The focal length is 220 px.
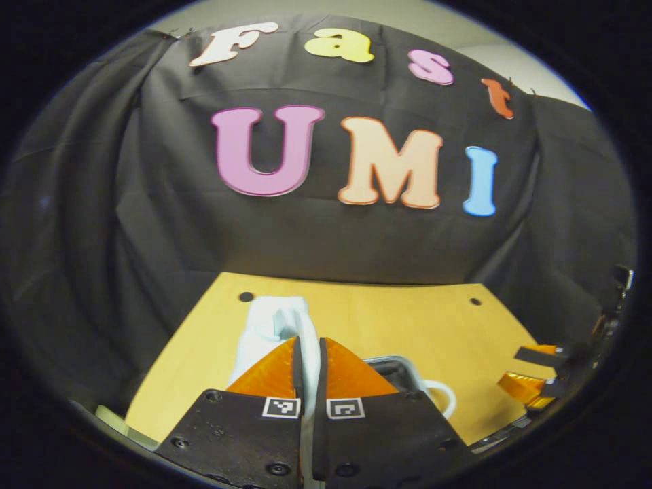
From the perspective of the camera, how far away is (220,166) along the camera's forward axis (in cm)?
55.8

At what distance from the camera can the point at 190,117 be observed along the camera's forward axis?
1.552ft

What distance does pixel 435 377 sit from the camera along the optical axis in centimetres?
36.8

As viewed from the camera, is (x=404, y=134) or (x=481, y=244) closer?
(x=404, y=134)

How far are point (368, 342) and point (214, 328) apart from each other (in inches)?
15.88

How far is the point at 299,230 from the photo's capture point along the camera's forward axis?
25.79 inches

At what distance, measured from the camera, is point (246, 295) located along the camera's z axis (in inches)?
24.76

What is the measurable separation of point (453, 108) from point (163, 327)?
4.877ft

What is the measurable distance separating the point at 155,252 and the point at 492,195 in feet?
4.211

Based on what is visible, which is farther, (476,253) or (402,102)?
(476,253)

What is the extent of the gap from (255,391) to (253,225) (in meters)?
0.625

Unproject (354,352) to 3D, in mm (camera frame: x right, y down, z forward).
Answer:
(72, 291, 459)

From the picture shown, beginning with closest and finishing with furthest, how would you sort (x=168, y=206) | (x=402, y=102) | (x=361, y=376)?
(x=361, y=376) → (x=402, y=102) → (x=168, y=206)

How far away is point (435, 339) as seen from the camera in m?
0.491

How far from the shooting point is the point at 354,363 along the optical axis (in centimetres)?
10.1

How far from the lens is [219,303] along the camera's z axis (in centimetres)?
57.6

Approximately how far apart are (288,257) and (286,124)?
1.531 ft

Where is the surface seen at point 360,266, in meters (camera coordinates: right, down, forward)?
(0.115, 0.083, 0.714)

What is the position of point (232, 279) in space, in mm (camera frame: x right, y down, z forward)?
(-326, 139, 702)

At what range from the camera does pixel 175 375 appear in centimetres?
30.5

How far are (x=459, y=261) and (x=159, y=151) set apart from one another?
1166mm

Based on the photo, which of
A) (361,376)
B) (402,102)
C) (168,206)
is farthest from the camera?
(168,206)

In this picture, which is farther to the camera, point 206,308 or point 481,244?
point 481,244
